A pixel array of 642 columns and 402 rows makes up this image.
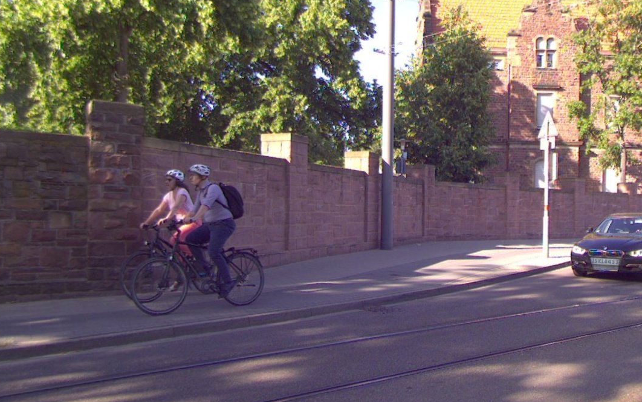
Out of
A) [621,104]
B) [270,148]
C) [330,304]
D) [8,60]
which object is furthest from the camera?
[621,104]

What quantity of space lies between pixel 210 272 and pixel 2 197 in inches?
121

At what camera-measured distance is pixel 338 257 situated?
43.9ft

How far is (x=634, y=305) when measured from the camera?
8.76 meters

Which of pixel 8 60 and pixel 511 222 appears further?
pixel 511 222

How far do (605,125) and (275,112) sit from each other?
819 inches

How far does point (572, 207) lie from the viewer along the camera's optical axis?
26.2m

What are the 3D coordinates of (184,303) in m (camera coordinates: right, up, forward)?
(-1.78, -1.31, 8.21)

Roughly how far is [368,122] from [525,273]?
74.8ft

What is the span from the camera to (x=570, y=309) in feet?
27.4

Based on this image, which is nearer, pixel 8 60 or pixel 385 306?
pixel 385 306

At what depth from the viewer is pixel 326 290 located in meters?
9.36

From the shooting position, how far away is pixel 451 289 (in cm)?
1056

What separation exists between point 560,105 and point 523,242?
25.9 meters

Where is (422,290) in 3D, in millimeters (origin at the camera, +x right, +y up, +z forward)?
(1782, -1502, 10220)

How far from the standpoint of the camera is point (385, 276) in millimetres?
10852

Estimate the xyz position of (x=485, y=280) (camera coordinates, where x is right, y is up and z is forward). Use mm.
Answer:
(3312, -1535, 11609)

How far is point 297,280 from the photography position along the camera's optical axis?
10.4 m

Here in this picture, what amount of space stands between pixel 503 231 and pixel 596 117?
2387 cm

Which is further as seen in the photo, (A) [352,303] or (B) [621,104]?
(B) [621,104]

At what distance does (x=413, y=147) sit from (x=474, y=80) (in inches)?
153

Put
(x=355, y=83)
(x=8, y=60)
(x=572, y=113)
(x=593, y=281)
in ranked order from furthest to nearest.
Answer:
1. (x=572, y=113)
2. (x=355, y=83)
3. (x=8, y=60)
4. (x=593, y=281)

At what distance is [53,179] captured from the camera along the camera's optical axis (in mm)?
9097
